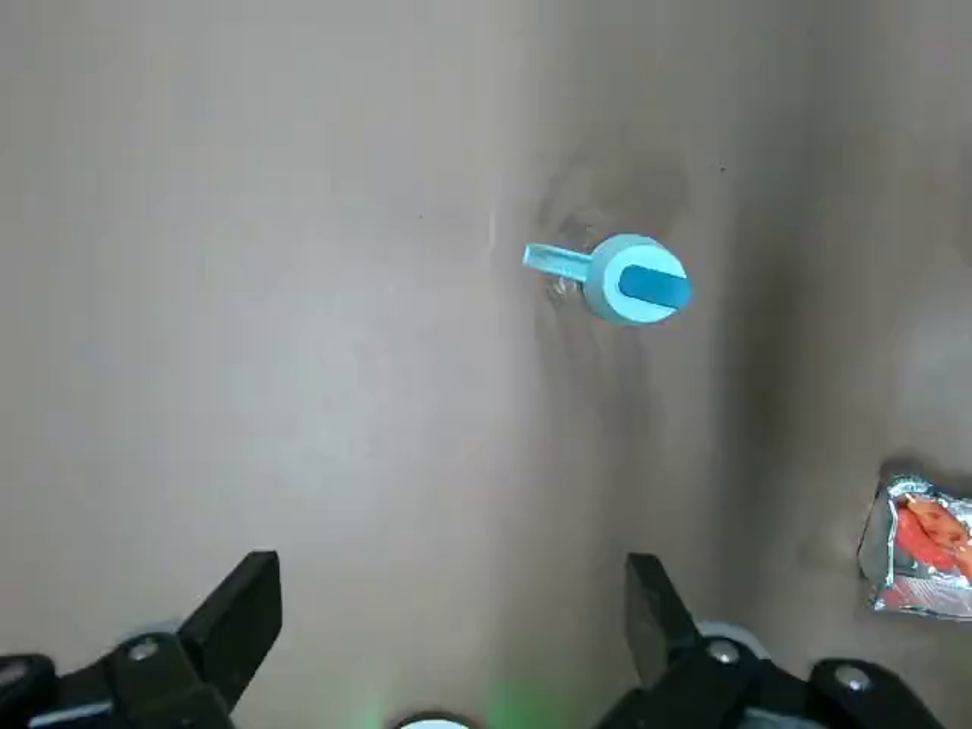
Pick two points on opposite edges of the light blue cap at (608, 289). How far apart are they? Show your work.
True size ~ 5.7 cm
Endpoints: (604, 242), (612, 320)
Size in the image = sqrt((612 - 604)**2 + (320 - 242)**2) = 78 px
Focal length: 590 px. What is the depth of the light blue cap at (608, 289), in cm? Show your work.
Depth = focal length * true size / size in the image = 590 * 5.7 / 78 = 43.1 cm
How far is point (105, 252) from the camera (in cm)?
57.0
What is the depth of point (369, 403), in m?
0.616
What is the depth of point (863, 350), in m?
0.626
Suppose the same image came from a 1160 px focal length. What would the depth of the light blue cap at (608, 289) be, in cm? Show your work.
Depth = focal length * true size / size in the image = 1160 * 5.7 / 78 = 84.8 cm
